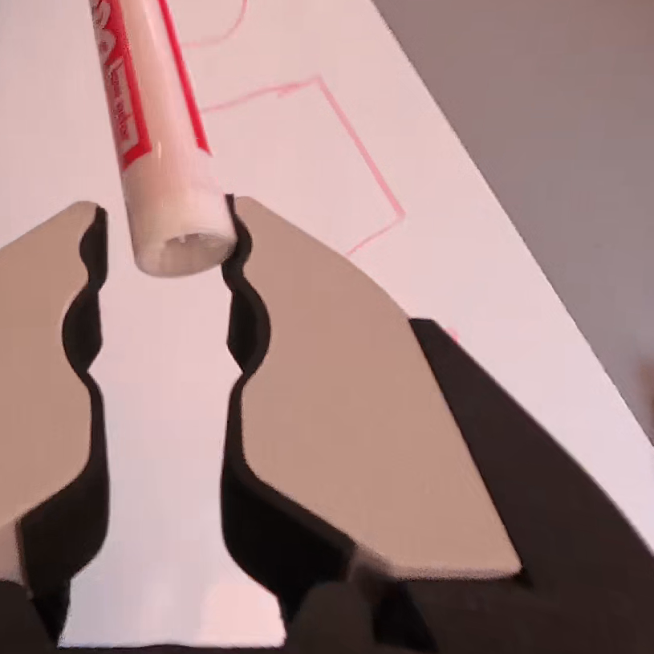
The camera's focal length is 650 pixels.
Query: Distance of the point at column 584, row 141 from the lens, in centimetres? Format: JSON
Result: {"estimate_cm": 32.2}
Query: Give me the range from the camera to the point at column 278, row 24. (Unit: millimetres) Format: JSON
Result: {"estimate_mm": 260}
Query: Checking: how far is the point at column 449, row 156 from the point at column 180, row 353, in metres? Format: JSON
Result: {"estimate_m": 0.145}
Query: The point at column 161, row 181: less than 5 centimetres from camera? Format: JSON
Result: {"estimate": false}
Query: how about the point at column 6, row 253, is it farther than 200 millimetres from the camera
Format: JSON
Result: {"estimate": false}
